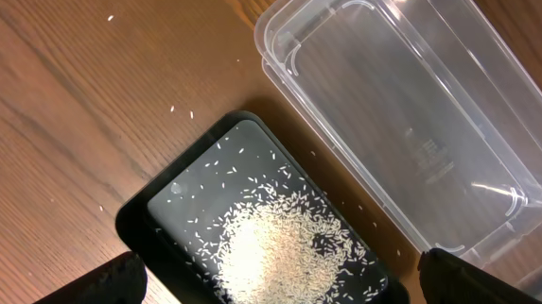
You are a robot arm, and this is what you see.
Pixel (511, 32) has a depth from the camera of 30cm.
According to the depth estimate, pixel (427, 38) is 31cm from the camera.
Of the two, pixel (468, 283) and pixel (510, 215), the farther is pixel (510, 215).
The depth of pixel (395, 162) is 32cm.
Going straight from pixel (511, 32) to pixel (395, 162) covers 17cm.
